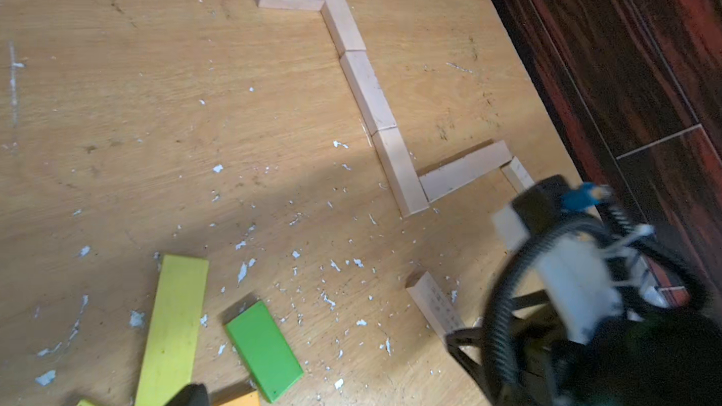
Measure the green block located at x=257, y=338 for me, longest side.
A) 5.9cm
B) 13.9cm
C) 9.1cm
A
If you measured from the camera, would the green block located at x=257, y=338 or the pale wooden block located at x=389, y=142 be closer?
A) the green block
B) the pale wooden block
A
I'd like the distance from the camera to the yellow block located at x=173, y=329.
A) 4.7cm
B) 21.9cm
C) 10.2cm
B
